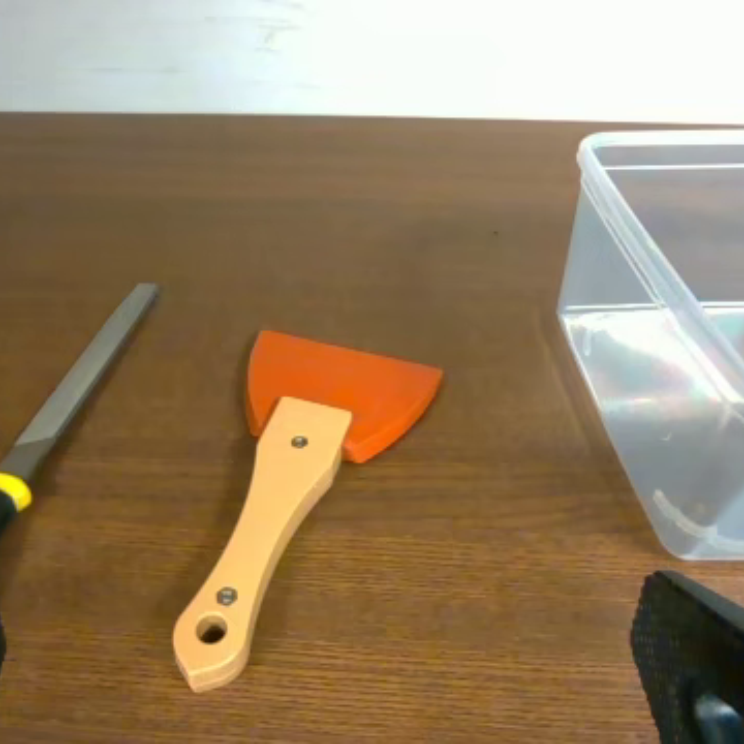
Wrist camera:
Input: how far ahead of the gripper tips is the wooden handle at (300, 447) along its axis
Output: ~17.2 cm.
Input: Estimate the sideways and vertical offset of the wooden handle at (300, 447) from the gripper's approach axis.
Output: Left 0.9 cm, down 8.1 cm.
